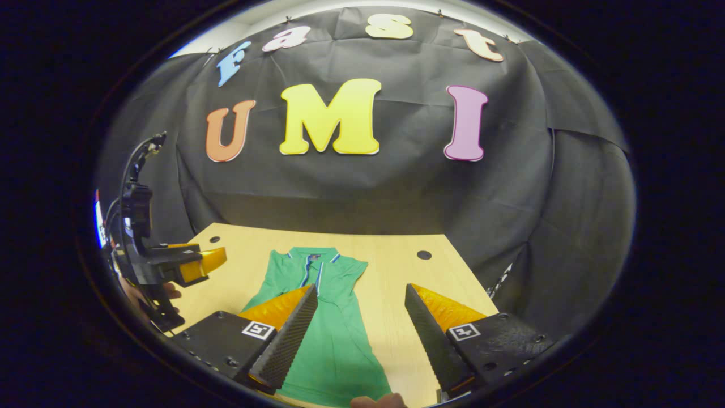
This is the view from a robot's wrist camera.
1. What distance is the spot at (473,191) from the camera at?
23.1 in
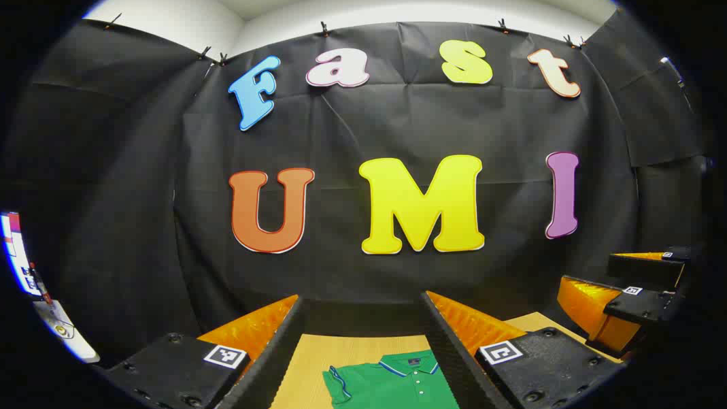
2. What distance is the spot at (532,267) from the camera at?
18.9 in
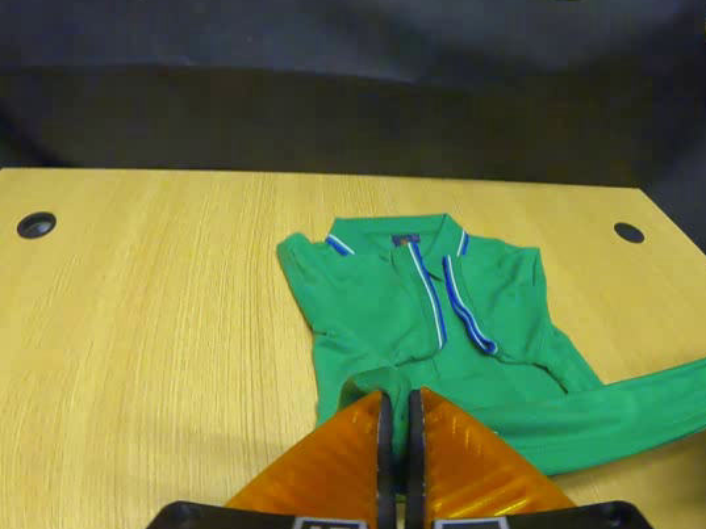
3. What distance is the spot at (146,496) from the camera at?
8.3 in
